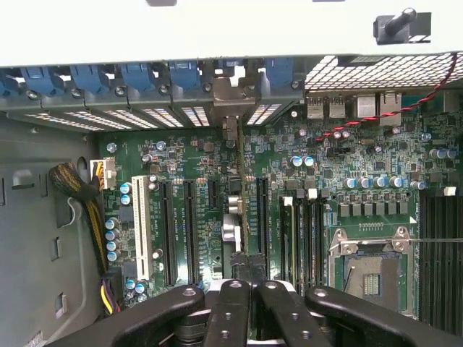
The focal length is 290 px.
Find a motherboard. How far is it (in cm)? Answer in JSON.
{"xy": [327, 204], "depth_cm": 24.6}
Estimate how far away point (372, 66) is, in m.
0.158
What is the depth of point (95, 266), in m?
0.237
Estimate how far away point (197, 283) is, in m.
0.246
